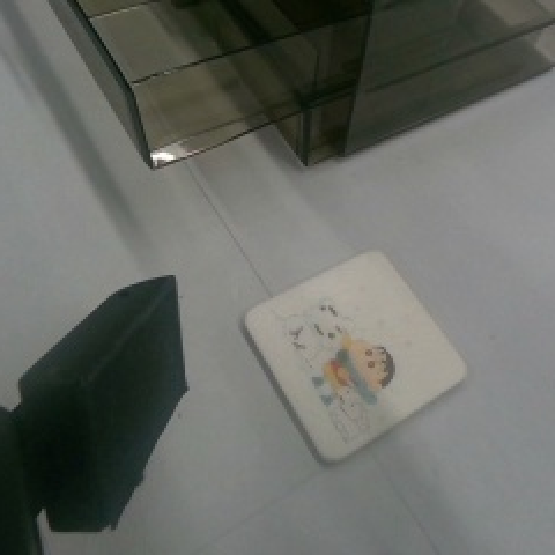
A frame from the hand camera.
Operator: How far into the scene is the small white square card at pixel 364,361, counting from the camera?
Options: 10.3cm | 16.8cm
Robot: 16.8cm
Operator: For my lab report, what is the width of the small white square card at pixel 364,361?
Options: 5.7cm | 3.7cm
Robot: 5.7cm
